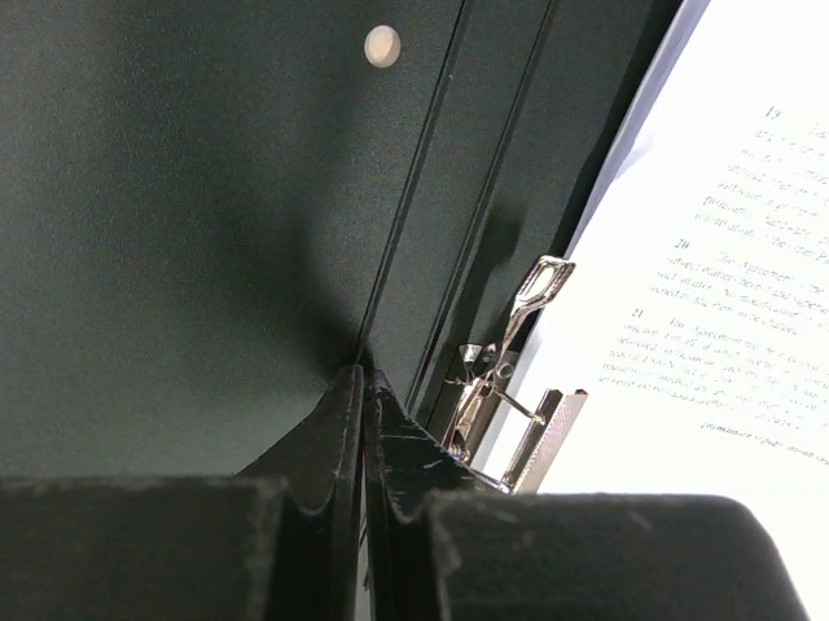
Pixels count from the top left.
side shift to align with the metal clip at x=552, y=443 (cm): right 5
